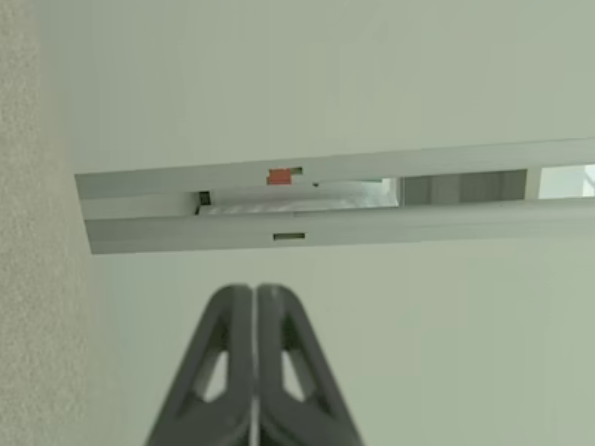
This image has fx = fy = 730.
Query: Compute the depth difference, pixel <445, 357> minus pixel <81, 81>. (Unit: millimeters) Answer in a sentence.
Result: Along the viewing axis, pixel <445, 357> lies beyond pixel <81, 81> by 133 millimeters.
Query: Tell me how far into the scene pixel <519, 155> sits, measured from the camera. (Unit: millimeters) Tell me briefly.
Result: The depth at pixel <519, 155> is 744 millimeters.
Query: distance from camera to pixel <143, 49>? (Unit: millimeters) Tell me briefly.
Result: The image puts pixel <143, 49> at a depth of 705 millimeters.
Query: Could you estimate how far pixel <174, 315> is from the camera? (Unit: millimeters) Tell me briefly.
Result: The distance from the camera to pixel <174, 315> is 833 millimeters.
Query: How far from the camera would you say pixel <436, 278> is? (Unit: millimeters) Tell me briefly.
Result: The z-distance from the camera to pixel <436, 278> is 804 millimeters.
Query: Roughly how far is pixel <493, 150> from pixel <81, 81> in the actual scene? (Unit: millimeters) Answer in a sentence.
Result: Measured point to point, pixel <493, 150> and pixel <81, 81> are 417 millimeters apart.
Query: How far into the scene is pixel <493, 150>, counting from the camera? (Unit: millimeters) Answer in a sentence.
Result: In this image, the depth of pixel <493, 150> is roughly 745 millimeters.
